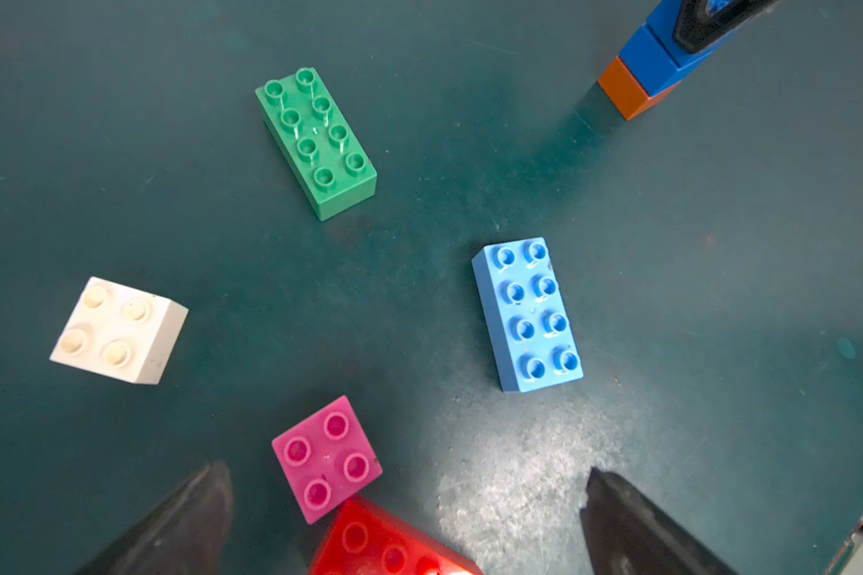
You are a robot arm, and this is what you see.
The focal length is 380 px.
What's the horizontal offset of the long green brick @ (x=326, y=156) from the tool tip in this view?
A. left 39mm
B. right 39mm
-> A.
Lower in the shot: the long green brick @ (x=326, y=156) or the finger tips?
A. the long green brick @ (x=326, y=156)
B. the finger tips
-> B.
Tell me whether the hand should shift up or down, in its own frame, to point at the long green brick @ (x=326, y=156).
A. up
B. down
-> A.
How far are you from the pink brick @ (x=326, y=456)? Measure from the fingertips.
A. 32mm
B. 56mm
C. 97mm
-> B.
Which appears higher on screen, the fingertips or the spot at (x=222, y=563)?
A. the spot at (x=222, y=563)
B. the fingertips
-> B.
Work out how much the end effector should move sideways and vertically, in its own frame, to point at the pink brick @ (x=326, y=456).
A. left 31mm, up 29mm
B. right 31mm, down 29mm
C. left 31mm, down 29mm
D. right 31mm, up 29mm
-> C.
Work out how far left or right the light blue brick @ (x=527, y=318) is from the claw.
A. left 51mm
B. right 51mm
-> B.
